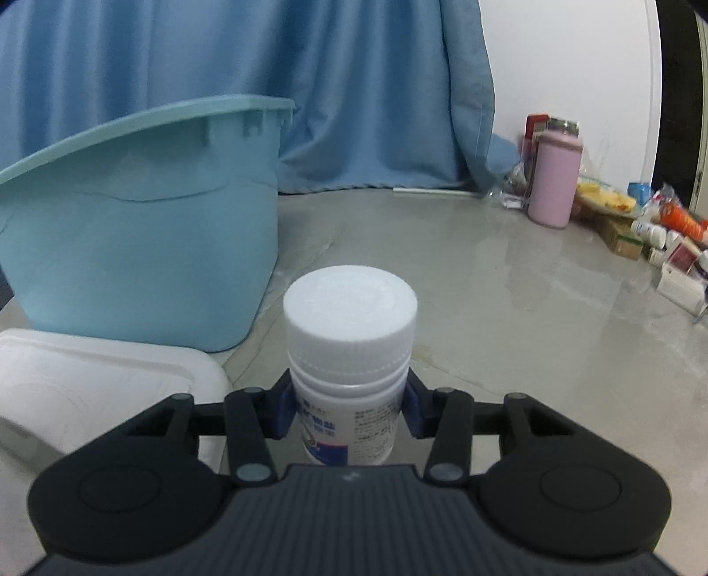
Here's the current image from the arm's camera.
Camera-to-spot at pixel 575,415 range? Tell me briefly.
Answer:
17.3cm or so.
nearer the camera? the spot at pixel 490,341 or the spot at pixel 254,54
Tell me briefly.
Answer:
It looks like the spot at pixel 490,341 is nearer.
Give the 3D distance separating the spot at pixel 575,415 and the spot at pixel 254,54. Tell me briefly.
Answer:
My estimate is 63.6cm.
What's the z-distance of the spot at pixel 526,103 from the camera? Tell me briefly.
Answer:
Around 58.0cm.
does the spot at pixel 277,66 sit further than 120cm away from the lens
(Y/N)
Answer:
N.
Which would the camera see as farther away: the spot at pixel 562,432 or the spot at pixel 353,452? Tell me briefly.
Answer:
The spot at pixel 353,452 is further.
